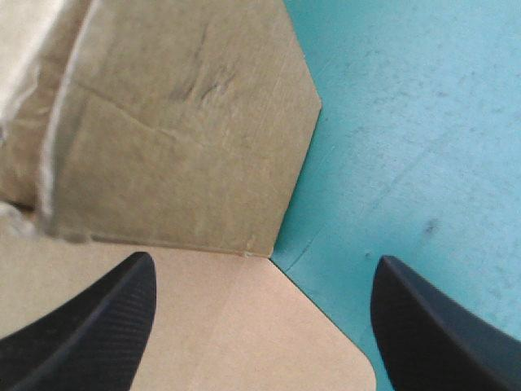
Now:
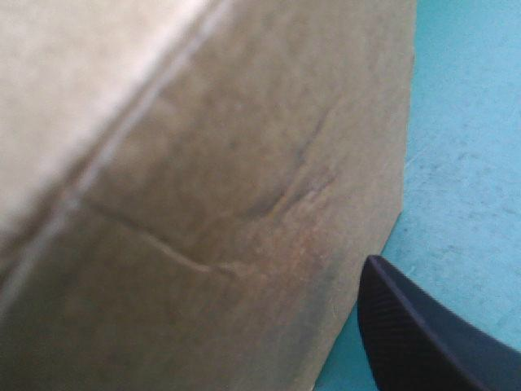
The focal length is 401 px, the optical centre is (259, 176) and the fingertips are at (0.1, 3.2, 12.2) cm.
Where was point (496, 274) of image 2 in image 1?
[393, 144]
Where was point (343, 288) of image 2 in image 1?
[277, 168]
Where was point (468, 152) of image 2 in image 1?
[373, 49]
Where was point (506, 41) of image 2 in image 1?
out of view
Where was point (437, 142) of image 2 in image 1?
[348, 44]
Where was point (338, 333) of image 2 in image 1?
[285, 207]
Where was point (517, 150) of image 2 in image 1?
[410, 43]
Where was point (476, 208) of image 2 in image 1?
[379, 95]
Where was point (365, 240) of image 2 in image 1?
[287, 130]
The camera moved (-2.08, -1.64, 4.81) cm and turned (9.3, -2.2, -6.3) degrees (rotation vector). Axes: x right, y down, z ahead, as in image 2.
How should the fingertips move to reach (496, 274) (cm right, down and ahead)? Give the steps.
Match in image 1: (393, 144)
Lens distortion: small
With the camera's turn undone = (393, 144) rotated by (-9.3, 2.2, 6.3) degrees = (410, 225)
Shift in x = 410 - 496 = -86 px
Pixels from centre = 410 - 259 = 151 px
Depth = (focal length * move right - pixels from centre * move ahead) / shift = (401 * (-2.08) - 151 * 4.81) / (-86) = (-834.08 - 726.31) / (-86) = -1560.39 / (-86) = 18.1 cm
Right of the camera: about 10.6 cm
Down from the camera: about 4.3 cm
Offset = (right, down, depth) - fingertips = (10.6, 4.3, 18.1) - (0.1, 3.2, 12.2) = (10.5, 1.1, 5.9) cm
Would the fingertips close on that exact spot? no
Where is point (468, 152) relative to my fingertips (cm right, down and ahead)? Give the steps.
Match in image 1: (373, 49)
Lens distortion: small
With the camera's turn undone = (373, 49) rotated by (-9.3, 2.2, 6.3) degrees = (395, 130)
Shift in x = 395 - 468 = -73 px
Pixels from centre = 395 - 259 = 136 px
Depth = (focal length * move right - pixels from centre * move ahead) / shift = (401 * (-2.08) - 136 * 4.81) / (-73) = (-834.08 - 654.16) / (-73) = -1488.24 / (-73) = 20.4 cm
Right of the camera = (x - centre x) * depth / focal length = (468 - 259) * 20.4 / 401 = 10.6 cm
Down from the camera = (y - centre y) * depth / focal length = (152 - 176) * 20.4 / 401 = -1.2 cm
Offset = (right, down, depth) - fingertips = (10.6, -1.2, 20.4) - (0.1, 3.2, 12.2) = (10.5, -4.4, 8.2) cm
Would the fingertips close on that exact spot? no
